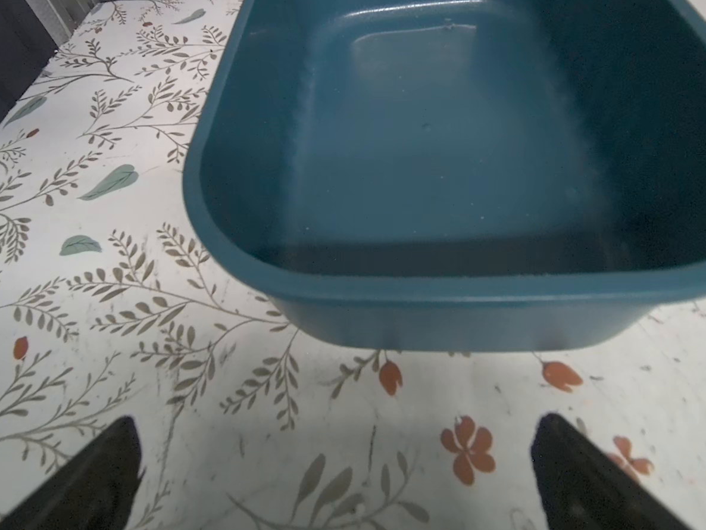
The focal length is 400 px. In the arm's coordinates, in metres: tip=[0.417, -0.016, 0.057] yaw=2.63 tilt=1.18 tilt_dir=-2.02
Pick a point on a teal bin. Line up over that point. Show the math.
Teal bin: at (492, 158)
Going straight down, the gripper lands at: (353, 477)
Error right in the picture ~ 0.072 m
Error up in the picture ~ 0.117 m
Picture right, in the arm's axes = (cos(yaw), sin(yaw)) = (cos(2.63), sin(2.63)) = (-0.872, 0.490)
Picture up, in the arm's axes = (-sin(yaw), cos(yaw)) = (-0.490, -0.872)
Move = error right * picture right + error up * picture up = 0.072 * (-0.872, 0.490) + 0.117 * (-0.490, -0.872) = (-0.120, -0.067) m
Goal = tip + move = (0.417, -0.016) + (-0.120, -0.067) = (0.297, -0.083) m
Length of the move = sqrt((-0.120)**2 + (-0.067)**2) = 0.137 m
Lined up before moving (within 0.02 m)? 0.137 >= 0.02, so no
